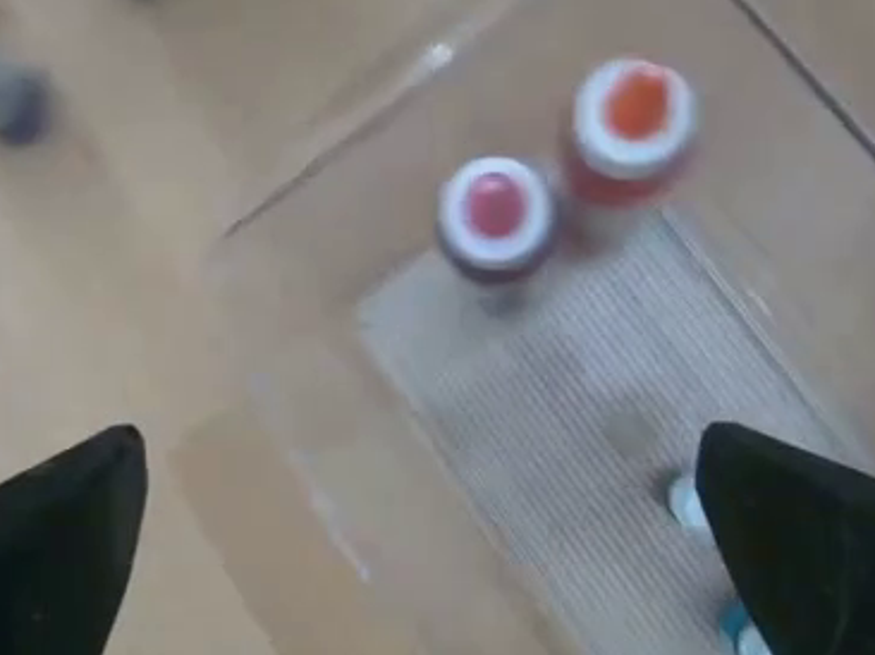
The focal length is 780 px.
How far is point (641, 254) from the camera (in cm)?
27.8
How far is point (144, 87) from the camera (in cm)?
32.1
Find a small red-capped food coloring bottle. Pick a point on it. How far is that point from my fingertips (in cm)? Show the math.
Where the fingertips would meet: pixel (431, 477), depth: about 10.9 cm
Small red-capped food coloring bottle: pixel (629, 132), depth: about 18.9 cm
Ahead = object depth - fingertip depth = 18.9 - 10.9 = 8.0 cm
Right of the fingertips: about 5.7 cm
Down from the fingertips: about -7.1 cm
Total distance = sqrt(ahead^2 + right^2 + down^2) = sqrt(8.0^2 + 5.7^2 + (-7.1)^2) = 12.1 cm
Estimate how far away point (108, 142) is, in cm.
32.3
